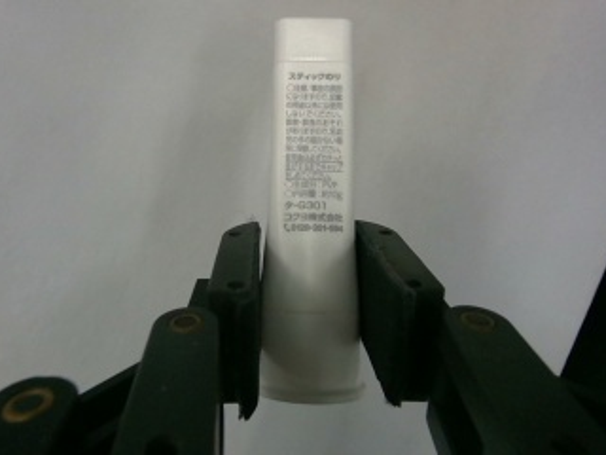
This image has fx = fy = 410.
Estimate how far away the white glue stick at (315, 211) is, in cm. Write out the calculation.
Physical size ≈ 1.5 cm
Endpoints: (271, 211), (351, 211)
Size in the image = 351 - 271 = 80 px
Depth = focal length × physical size / size in the image = 410 × 1.5 / 80 = 7.7 cm
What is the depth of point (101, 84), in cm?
14.5
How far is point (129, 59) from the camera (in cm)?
14.6
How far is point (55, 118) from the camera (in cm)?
14.3
